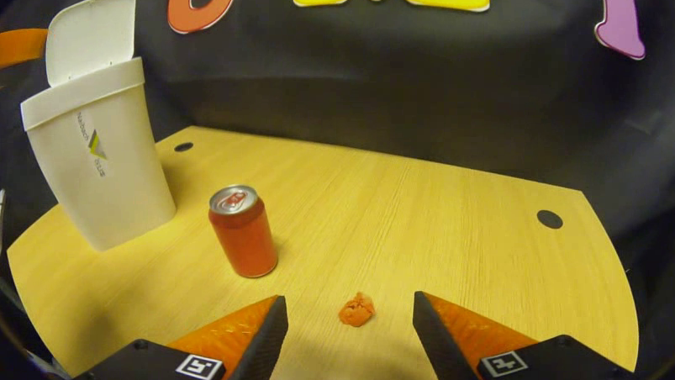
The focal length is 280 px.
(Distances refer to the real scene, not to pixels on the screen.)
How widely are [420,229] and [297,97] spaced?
1.323 ft

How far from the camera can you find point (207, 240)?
35.8 centimetres

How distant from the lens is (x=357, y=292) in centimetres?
29.0

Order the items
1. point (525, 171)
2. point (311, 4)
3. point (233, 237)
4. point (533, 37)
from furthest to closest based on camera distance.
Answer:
point (525, 171) → point (311, 4) → point (533, 37) → point (233, 237)

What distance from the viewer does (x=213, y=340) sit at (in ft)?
0.305

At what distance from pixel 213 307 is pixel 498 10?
64.9cm

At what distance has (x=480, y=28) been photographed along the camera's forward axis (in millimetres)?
329

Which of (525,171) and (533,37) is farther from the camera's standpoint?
(525,171)

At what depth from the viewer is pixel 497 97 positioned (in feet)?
1.335

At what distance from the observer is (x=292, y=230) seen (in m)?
0.383

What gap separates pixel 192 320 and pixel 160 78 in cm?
75.7

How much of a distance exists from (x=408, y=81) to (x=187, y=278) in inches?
20.19

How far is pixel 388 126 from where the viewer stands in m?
0.541

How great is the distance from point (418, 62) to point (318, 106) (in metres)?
0.238

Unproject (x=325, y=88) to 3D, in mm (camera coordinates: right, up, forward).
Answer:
(-26, 236, 518)

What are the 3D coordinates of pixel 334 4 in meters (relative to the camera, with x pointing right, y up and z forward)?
(-0.012, 0.388, 0.386)

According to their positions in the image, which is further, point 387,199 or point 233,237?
point 387,199

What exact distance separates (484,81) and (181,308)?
1.996ft

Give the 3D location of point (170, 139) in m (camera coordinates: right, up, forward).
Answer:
(-0.502, 0.168, 0.679)

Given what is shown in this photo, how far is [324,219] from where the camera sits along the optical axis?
40.5 cm

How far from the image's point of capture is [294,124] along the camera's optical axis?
0.618 m

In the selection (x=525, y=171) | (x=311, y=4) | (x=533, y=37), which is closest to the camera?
(x=533, y=37)

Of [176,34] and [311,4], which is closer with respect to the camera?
[311,4]
